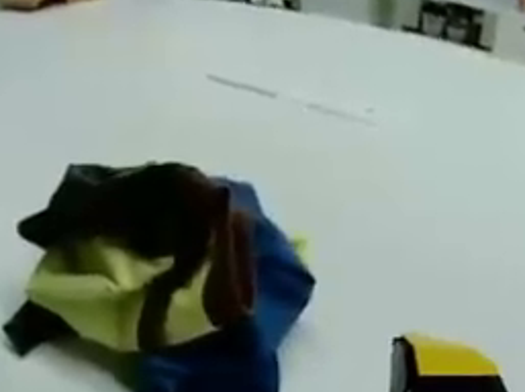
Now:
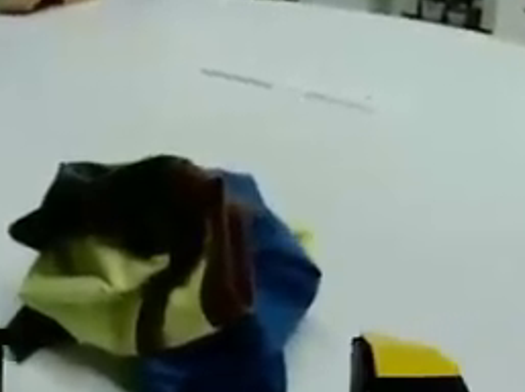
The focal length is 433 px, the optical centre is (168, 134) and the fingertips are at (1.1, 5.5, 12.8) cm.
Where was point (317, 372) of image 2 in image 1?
[309, 373]
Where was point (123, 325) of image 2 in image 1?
[126, 323]
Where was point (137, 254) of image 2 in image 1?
[143, 255]
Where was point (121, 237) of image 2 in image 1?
[127, 239]
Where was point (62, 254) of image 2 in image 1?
[69, 252]
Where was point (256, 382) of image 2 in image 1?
[251, 381]
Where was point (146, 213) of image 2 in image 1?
[157, 217]
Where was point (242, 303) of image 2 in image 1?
[242, 304]
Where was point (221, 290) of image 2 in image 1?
[224, 292]
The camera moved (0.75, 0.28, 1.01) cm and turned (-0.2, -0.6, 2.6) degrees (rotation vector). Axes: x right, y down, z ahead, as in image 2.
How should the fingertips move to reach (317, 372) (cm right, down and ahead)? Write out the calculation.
Same point in image 1: (309, 373)
Lens distortion: too large to triangulate
Estimated depth ≈ 19.3 cm
Right of the camera ≈ 7.8 cm
Down from the camera ≈ 12.5 cm
Offset = (right, down, depth) − fingertips = (7.8, 12.5, 19.3) − (1.1, 5.5, 12.8) = (6.7, 7.0, 6.5) cm
Between the fingers? no
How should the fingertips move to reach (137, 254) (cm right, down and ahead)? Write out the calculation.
Same point in image 1: (143, 255)
Lens distortion: small
With the camera's turn undone = (143, 255) rotated by (0.2, 0.6, -2.6) degrees = (153, 254)
Parallax in x = 153 − 137 = 16 px
Pixels from centre = 153 − 168 = -15 px
Depth = (focal length × move right − pixels from centre × move ahead) / parallax = (433 × 0.75 − (-15) × 1.01) / 16 = (324.75 − (-15.15)) / 16 = 339.9 / 16 = 21.2 cm
Right of the camera = (x − centre x) × depth / focal length = (137 − 168) × 21.2 / 433 = -1.5 cm
Down from the camera = (y − centre y) × depth / focal length = (254 − 134) × 21.2 / 433 = 5.9 cm
Offset = (right, down, depth) − fingertips = (-1.5, 5.9, 21.2) − (1.1, 5.5, 12.8) = (-2.6, 0.4, 8.4) cm
Between the fingers? no
